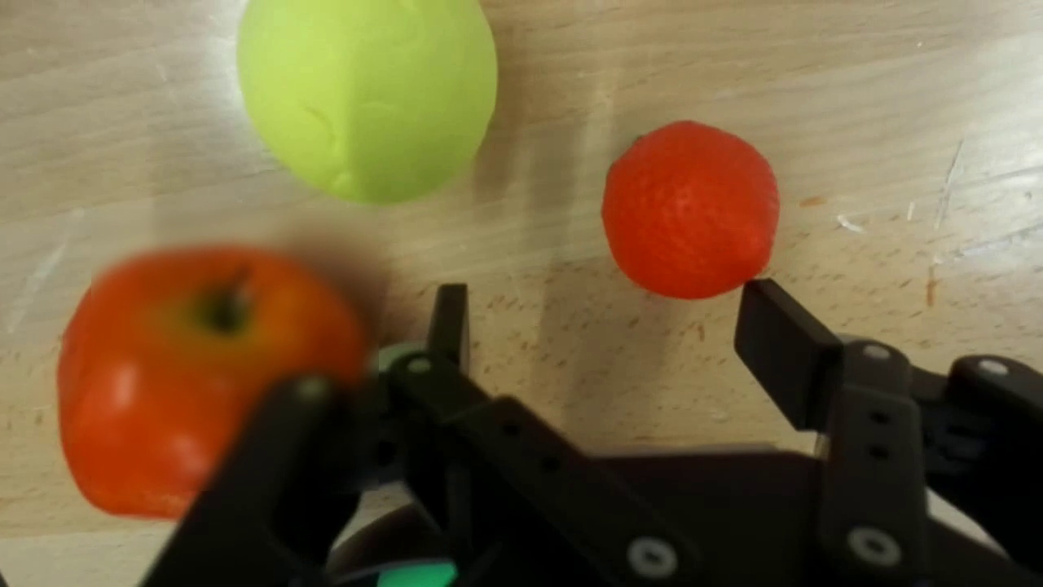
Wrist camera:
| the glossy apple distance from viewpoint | 0.139 m |
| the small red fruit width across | 0.041 m |
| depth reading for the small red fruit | 0.134 m |
